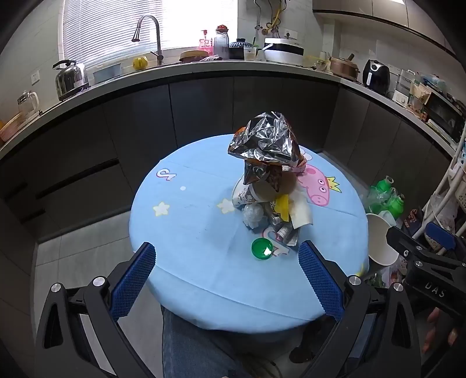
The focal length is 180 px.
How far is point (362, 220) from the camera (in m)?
0.330
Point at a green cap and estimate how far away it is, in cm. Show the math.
Pixel: (261, 247)
Opposite edges: (251, 248), (273, 248)
Size in the image = 273 - 251 = 22 px
Real size ≈ 3.8 cm
Distance from the camera = focal length · real size / size in the image = 180 · 3.8 / 22 = 31.1 cm
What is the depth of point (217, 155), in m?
0.496
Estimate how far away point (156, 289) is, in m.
0.238
